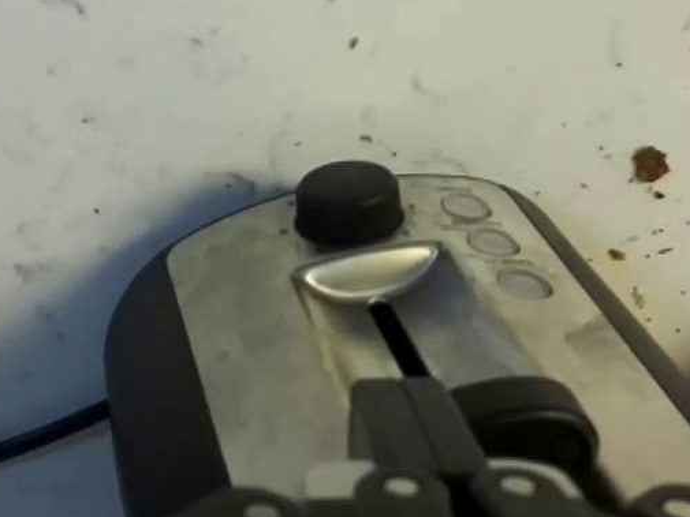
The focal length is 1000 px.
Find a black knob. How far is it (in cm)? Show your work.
Position in the image: (350, 205)
Edges: (295, 205), (402, 205)
Apparent size = 402 - 295 = 107 px
Physical size ≈ 2.8 cm
Depth = focal length * physical size / apparent size = 1000 * 2.8 / 107 = 26.2 cm
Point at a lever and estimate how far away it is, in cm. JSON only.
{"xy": [532, 415], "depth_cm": 20.3}
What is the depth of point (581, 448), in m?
0.20
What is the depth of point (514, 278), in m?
0.24
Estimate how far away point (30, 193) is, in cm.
29.3
